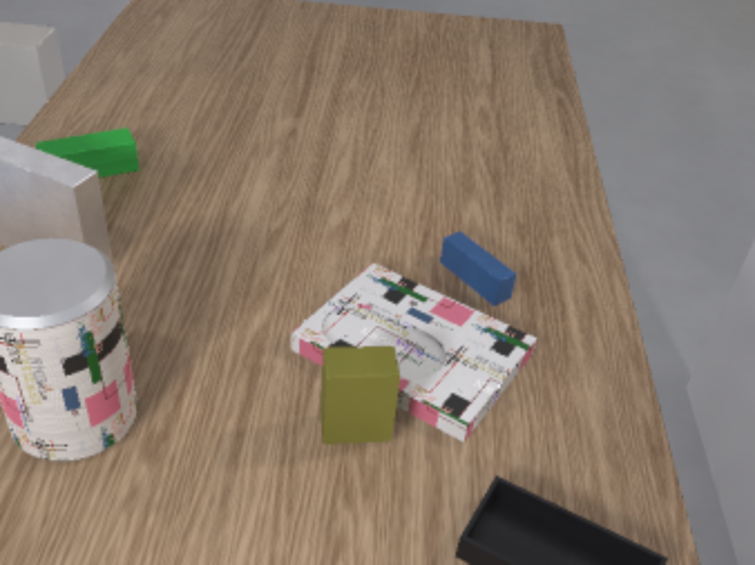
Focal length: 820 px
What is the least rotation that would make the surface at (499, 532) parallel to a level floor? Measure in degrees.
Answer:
0
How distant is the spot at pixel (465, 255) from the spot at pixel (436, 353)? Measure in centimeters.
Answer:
10
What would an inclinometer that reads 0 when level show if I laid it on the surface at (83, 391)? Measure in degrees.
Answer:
90
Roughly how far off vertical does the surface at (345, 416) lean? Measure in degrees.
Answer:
0
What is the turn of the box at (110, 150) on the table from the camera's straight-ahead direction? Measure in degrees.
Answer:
60
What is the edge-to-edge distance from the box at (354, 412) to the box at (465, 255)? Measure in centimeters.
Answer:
13
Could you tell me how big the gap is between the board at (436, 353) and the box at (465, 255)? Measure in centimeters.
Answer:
3
